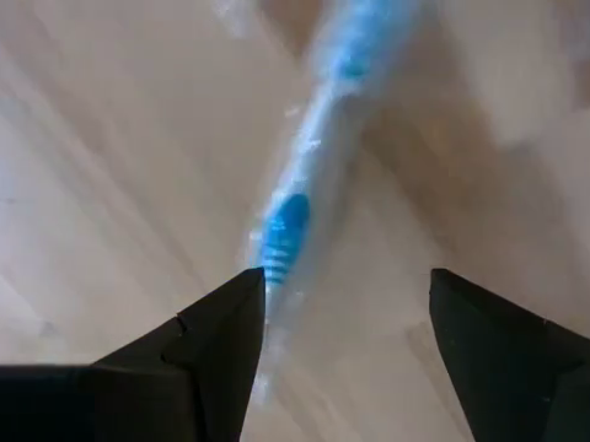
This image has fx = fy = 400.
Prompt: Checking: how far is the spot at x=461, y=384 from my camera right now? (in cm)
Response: It's roughly 8.7 centimetres from the lens.

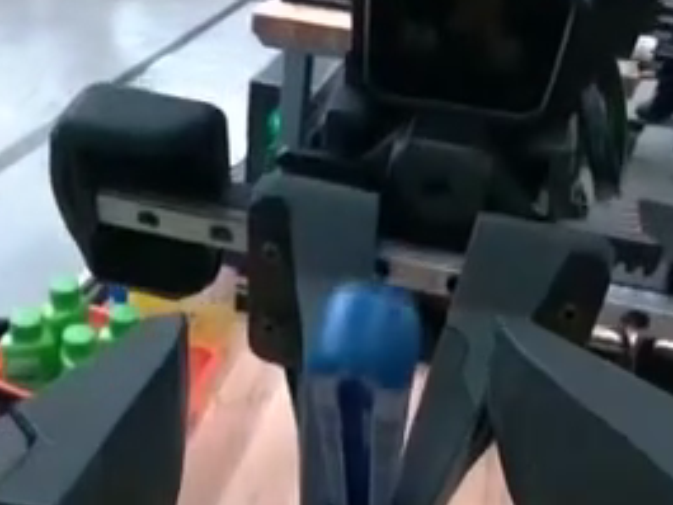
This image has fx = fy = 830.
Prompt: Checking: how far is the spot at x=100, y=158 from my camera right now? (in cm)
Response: It's roughly 20.2 centimetres from the lens.

